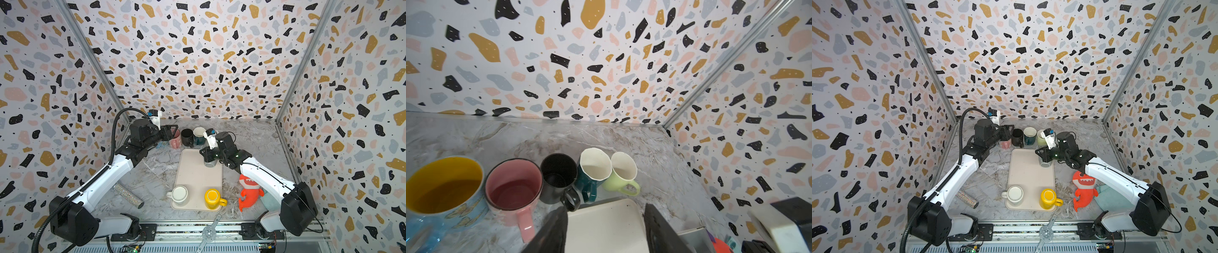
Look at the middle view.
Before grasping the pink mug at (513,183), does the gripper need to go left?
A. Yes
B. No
A
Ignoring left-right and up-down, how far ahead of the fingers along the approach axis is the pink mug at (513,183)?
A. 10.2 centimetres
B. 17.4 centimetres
B
